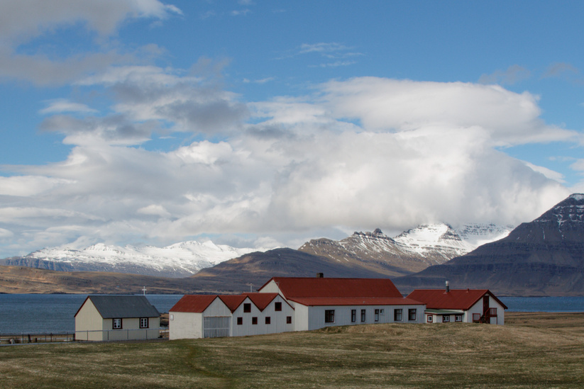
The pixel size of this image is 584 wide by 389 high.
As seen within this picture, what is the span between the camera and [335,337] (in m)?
69.8

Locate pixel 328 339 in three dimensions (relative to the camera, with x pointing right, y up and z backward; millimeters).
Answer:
(3793, -15432, -68423)

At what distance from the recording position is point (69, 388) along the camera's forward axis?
3472cm

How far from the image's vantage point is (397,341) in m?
64.4

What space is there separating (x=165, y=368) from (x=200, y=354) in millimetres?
9420

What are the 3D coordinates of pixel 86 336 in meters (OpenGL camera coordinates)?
(-24.69, -17.38, -78.54)

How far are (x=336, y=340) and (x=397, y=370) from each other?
2445 centimetres

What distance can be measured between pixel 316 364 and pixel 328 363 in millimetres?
993

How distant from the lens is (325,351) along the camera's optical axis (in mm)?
57229

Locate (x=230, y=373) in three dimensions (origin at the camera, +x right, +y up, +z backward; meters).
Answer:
(-4.01, -11.89, -42.60)

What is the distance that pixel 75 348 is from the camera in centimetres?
5873

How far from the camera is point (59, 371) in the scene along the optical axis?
4159cm

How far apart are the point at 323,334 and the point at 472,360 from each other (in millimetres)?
26781

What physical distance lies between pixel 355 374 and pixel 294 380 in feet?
15.9

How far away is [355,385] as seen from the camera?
35590 mm

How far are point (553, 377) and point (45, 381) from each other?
2890 centimetres

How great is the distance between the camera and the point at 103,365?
4518cm

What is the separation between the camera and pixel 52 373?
134ft
